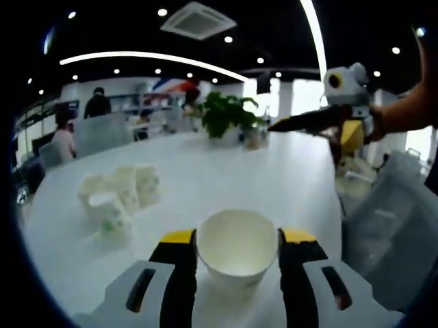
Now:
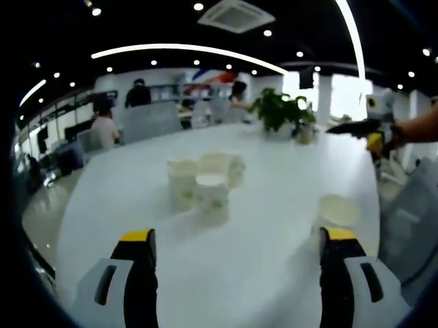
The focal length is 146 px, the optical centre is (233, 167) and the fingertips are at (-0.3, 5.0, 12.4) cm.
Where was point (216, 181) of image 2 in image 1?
[102, 201]
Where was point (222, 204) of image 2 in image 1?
[115, 226]
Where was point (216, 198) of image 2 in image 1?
[105, 219]
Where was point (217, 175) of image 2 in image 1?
[110, 193]
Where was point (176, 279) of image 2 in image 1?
out of view
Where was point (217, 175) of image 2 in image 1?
[110, 192]
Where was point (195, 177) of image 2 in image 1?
[91, 196]
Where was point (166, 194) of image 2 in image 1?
[83, 213]
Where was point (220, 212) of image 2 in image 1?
[117, 234]
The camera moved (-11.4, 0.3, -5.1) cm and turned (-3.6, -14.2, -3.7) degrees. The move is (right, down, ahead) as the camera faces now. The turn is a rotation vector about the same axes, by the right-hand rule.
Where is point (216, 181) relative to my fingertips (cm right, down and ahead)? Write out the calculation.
In image 1: (102, 201)
Lens distortion: too large to triangulate
Depth by eye ≈ 23.0 cm
Right of the camera = (x - centre x) · depth / focal length = (216 - 233) · 23.0 / 146 = -2.7 cm
Down from the camera = (y - centre y) · depth / focal length = (181 - 167) · 23.0 / 146 = 2.2 cm
From the fingertips = (right, down, depth) - fingertips = (-2.7, 2.2, 23.0) - (-0.3, 5.0, 12.4) = (-2.4, -2.8, 10.6) cm
Is that point where the fingertips would close? no
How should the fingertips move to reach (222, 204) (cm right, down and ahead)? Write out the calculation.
In image 1: (115, 226)
Lens distortion: too large to triangulate
Depth by eye ≈ 23.6 cm
Right of the camera = (x - centre x) · depth / focal length = (222 - 233) · 23.6 / 146 = -1.8 cm
Down from the camera = (y - centre y) · depth / focal length = (204 - 167) · 23.6 / 146 = 6.0 cm
From the fingertips = (right, down, depth) - fingertips = (-1.8, 6.0, 23.6) - (-0.3, 5.0, 12.4) = (-1.5, 1.0, 11.2) cm
Is that point where the fingertips would close? no
